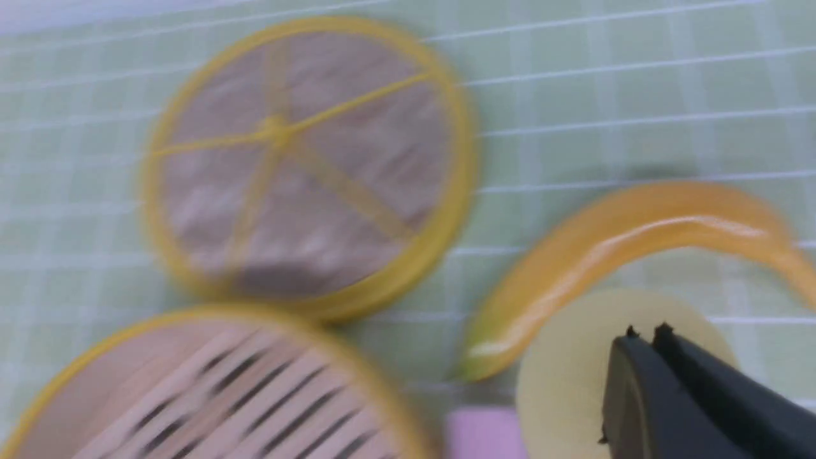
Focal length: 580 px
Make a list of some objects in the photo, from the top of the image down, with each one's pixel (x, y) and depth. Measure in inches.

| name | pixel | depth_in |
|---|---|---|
| yellow banana | [622, 227] | 11.1 |
| yellow rimmed round basket | [232, 380] | 12.2 |
| pink block | [479, 432] | 10.3 |

